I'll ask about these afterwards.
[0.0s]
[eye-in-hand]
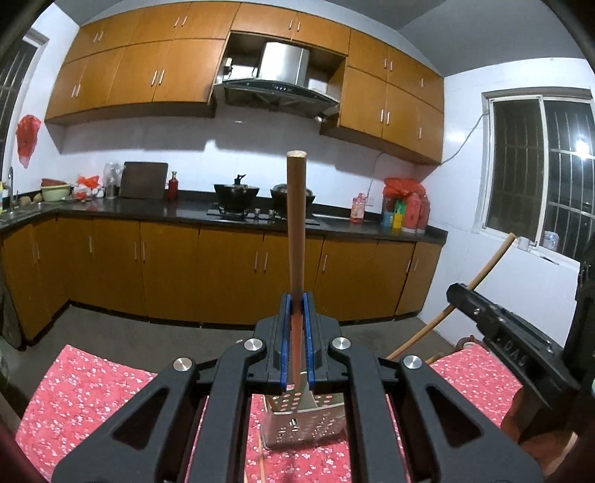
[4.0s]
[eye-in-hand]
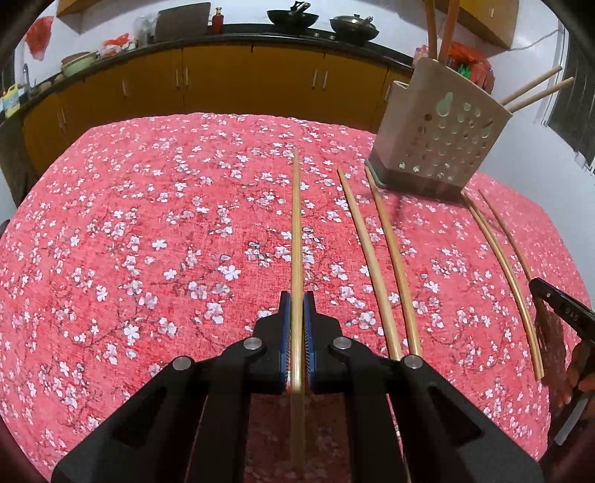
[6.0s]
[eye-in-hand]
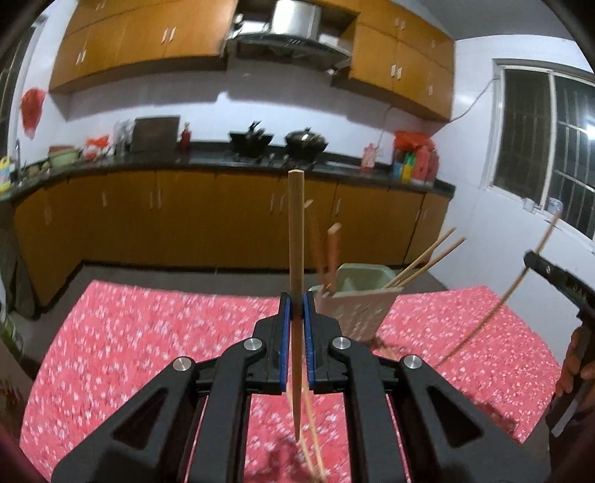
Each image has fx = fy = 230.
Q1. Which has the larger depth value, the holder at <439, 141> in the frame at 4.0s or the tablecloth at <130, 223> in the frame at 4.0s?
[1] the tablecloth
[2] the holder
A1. 2

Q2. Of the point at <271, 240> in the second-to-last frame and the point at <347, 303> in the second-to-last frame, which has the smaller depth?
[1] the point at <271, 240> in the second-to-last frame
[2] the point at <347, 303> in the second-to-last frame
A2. 2

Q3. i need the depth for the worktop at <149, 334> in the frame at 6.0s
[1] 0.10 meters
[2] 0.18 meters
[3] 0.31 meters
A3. 3

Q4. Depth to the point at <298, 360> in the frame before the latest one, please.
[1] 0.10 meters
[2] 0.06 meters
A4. 1

